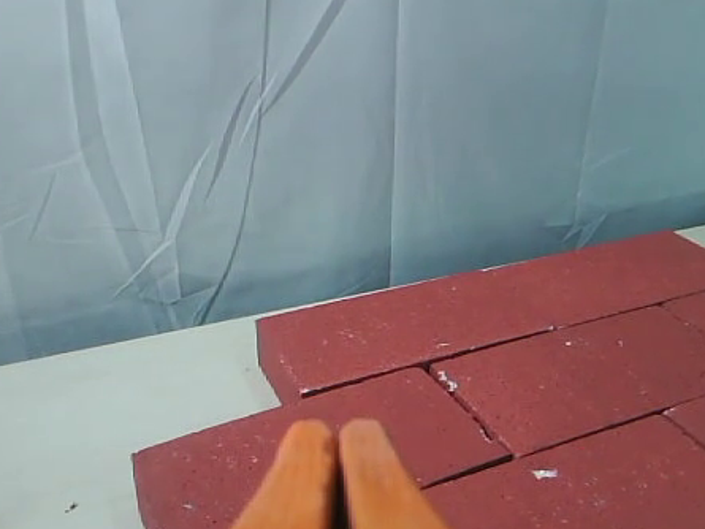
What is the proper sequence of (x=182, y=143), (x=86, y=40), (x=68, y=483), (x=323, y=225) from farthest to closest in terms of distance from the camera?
(x=323, y=225), (x=182, y=143), (x=86, y=40), (x=68, y=483)

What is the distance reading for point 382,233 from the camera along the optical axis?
86.7 centimetres

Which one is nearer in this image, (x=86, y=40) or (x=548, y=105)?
(x=86, y=40)

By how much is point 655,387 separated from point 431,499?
0.222 meters

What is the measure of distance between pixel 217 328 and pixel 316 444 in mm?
678

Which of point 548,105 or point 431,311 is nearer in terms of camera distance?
point 431,311

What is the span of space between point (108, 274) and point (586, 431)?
1.549ft

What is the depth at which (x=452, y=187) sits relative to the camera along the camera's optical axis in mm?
872

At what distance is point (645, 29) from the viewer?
86.7 centimetres

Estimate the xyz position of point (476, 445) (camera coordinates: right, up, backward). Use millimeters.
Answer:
(87, -128, -553)

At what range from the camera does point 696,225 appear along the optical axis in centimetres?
104.3

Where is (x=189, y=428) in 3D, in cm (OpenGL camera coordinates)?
(-13.3, -13.4, -63.2)

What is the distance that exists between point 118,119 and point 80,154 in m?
0.047

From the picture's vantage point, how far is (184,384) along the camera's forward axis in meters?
0.687

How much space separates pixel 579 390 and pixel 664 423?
0.064m

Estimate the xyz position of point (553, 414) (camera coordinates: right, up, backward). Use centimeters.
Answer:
(14.9, -11.1, -58.3)

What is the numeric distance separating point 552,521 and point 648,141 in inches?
23.35

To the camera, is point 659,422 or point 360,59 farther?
point 360,59

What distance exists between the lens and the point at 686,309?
2.383 feet

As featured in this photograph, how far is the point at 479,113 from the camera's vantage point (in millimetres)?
840

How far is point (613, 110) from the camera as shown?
90.3cm

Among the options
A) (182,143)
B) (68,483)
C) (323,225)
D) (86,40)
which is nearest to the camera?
(68,483)

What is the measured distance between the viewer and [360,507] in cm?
8.9
